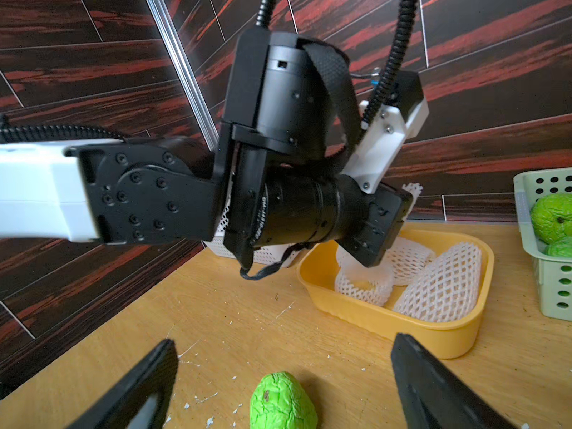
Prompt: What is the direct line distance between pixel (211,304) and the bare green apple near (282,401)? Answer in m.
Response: Somewhere around 0.321 m.

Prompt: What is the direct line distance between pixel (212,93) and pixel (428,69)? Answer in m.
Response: Somewhere around 0.625 m.

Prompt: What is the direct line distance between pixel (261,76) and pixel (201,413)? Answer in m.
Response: Somewhere around 0.377 m.

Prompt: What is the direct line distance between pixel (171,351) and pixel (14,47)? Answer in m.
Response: Somewhere around 0.825 m.

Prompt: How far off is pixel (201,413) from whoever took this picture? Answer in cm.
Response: Close to 31.4 cm.

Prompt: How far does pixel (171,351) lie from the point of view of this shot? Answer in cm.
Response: I'd say 9.4 cm.

